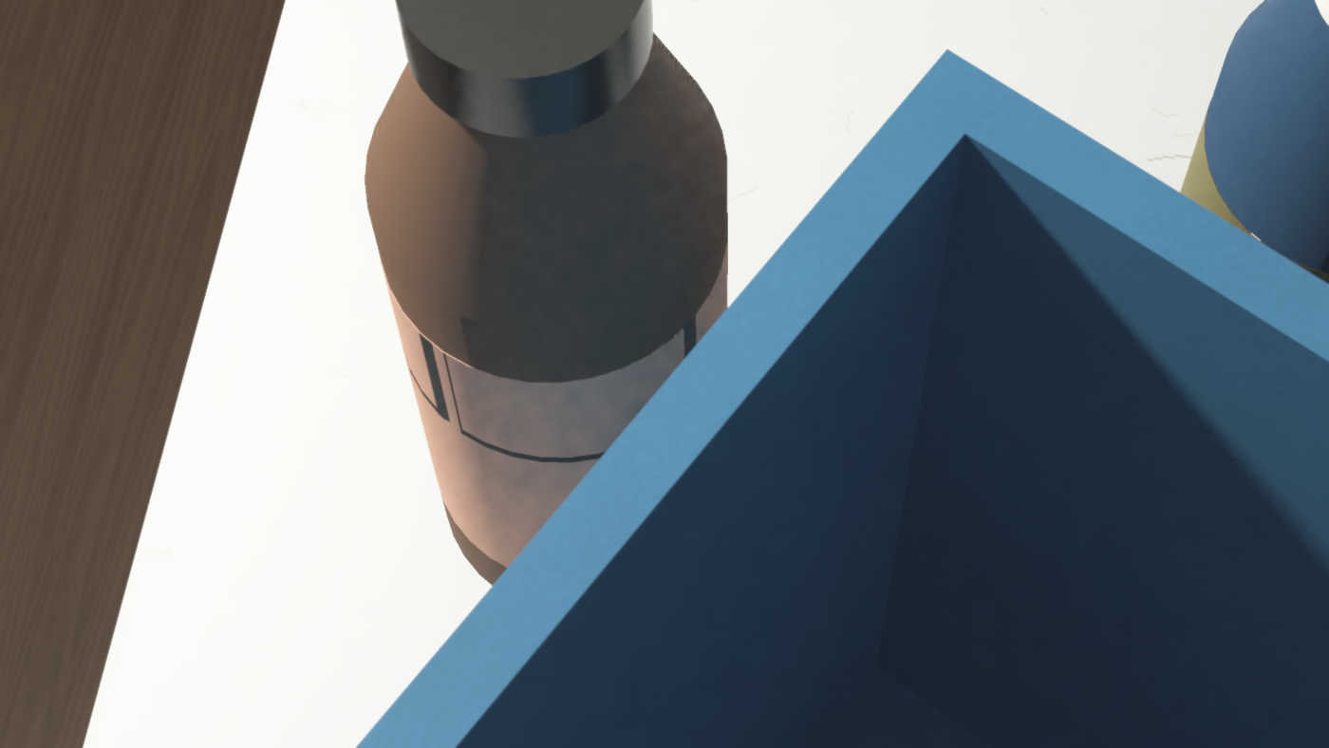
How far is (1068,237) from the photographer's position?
0.263 metres

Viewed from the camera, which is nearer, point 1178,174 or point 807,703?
point 807,703

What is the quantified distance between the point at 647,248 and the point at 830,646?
0.251 ft

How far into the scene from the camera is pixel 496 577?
41.5 cm

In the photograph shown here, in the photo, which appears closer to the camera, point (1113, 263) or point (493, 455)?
point (1113, 263)

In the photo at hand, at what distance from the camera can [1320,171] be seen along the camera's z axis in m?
0.337

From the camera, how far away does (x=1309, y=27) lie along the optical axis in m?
0.329

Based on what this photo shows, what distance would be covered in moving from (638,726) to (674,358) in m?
0.069

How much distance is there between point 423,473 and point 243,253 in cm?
5.4

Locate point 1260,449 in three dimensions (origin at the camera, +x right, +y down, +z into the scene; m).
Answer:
(0.064, 0.008, 0.271)

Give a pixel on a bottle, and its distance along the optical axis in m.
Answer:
[541, 243], 0.313 m

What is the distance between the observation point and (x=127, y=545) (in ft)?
4.558

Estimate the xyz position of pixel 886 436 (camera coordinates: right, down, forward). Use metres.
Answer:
(0.027, 0.008, 0.314)

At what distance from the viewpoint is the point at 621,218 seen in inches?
12.36

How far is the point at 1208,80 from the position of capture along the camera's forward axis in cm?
46.1

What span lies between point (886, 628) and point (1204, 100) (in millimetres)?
128

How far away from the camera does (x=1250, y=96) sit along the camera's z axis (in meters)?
0.343

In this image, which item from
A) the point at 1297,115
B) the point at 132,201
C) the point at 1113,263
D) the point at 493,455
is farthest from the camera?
the point at 132,201
